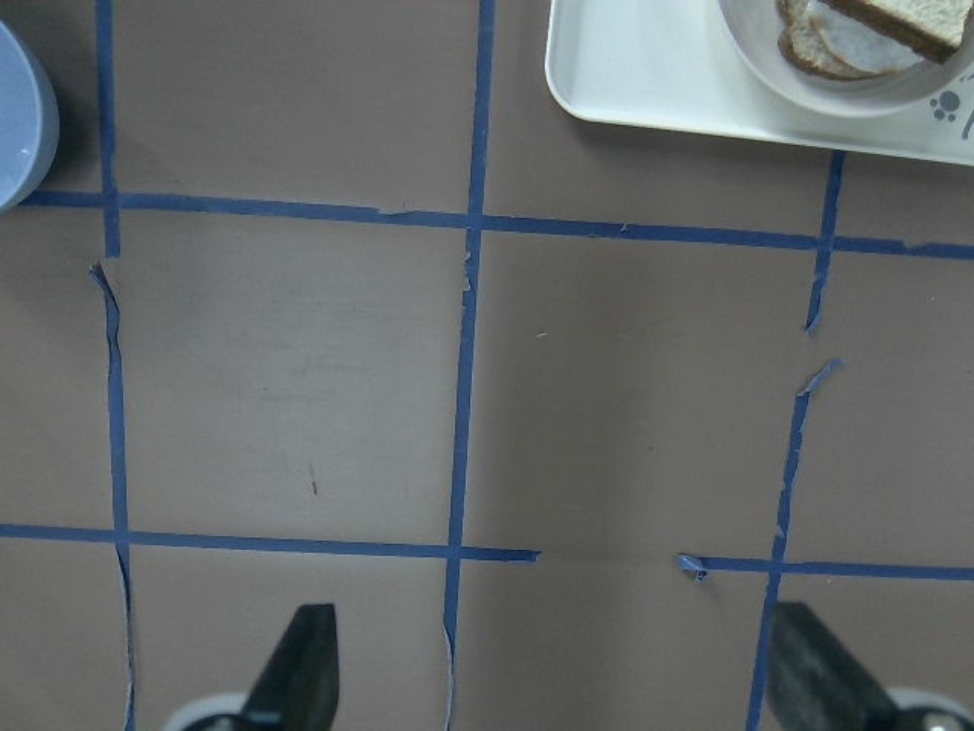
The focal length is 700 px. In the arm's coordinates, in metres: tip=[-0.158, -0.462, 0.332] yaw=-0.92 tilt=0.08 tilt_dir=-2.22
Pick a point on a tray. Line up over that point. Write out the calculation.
Tray: at (658, 64)
Where the gripper would land: (498, 361)
Gap right in the image ≈ 0.105 m
Gap up in the image ≈ 0.195 m
Image right, in the arm's axes = (cos(yaw), sin(yaw)) = (cos(-0.92), sin(-0.92)) = (0.606, -0.796)
Image up, in the arm's axes = (-sin(yaw), cos(yaw)) = (0.796, 0.606)
Move = gap right × image right + gap up × image up = 0.105 × (0.606, -0.796) + 0.195 × (0.796, 0.606) = (0.219, 0.035) m
New position = tip + move = (-0.158, -0.462) + (0.219, 0.035) = (0.061, -0.427) m
Length of the move = √(0.219² + 0.035²) = 0.222 m
Lined up already (within 0.02 m)? 0.222 ≥ 0.02, so no
